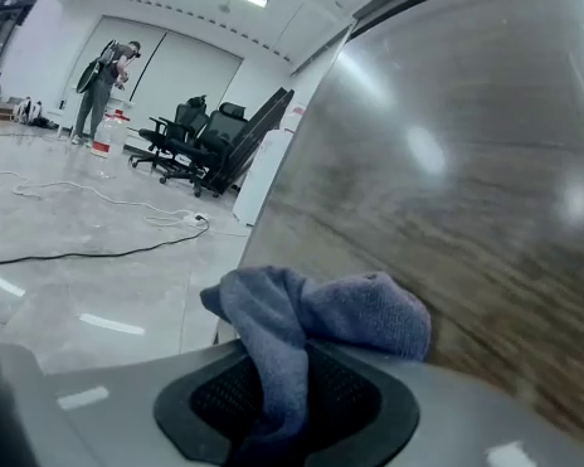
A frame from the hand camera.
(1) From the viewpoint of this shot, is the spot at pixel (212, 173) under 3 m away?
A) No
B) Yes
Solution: B)
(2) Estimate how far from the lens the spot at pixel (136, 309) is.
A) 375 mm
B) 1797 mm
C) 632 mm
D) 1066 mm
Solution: A)
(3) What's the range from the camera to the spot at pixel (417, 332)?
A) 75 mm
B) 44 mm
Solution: A)
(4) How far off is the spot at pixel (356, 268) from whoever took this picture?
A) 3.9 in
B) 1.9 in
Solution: A)
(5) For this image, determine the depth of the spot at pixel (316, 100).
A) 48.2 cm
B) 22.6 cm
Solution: B)
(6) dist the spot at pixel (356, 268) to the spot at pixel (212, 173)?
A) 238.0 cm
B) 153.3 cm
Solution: A)
